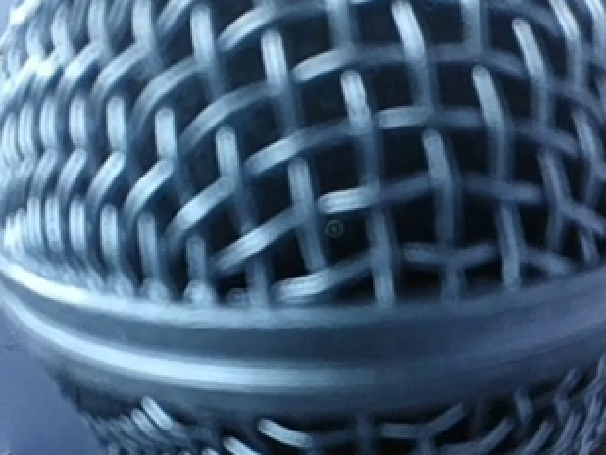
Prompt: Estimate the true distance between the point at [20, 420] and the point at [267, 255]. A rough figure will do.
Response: About 80 cm.

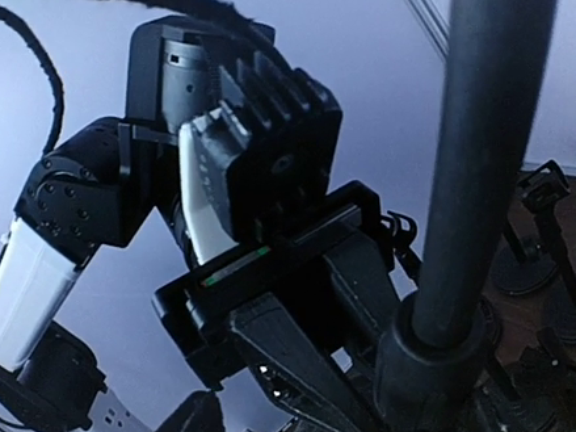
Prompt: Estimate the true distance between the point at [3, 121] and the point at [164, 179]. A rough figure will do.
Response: About 44 cm.

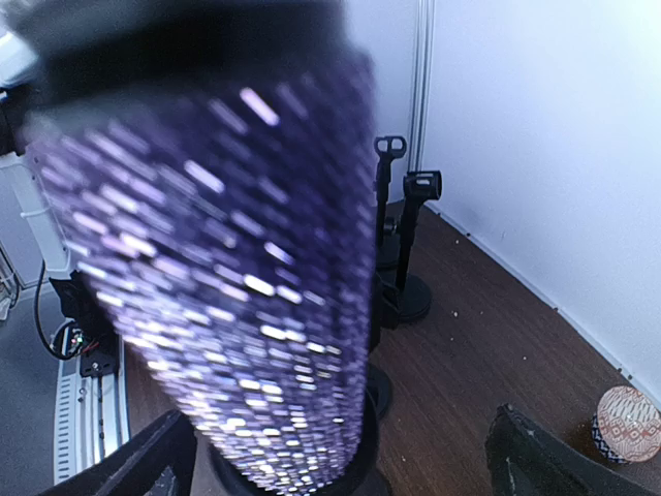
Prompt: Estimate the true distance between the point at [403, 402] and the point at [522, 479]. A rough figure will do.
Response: About 38 cm.

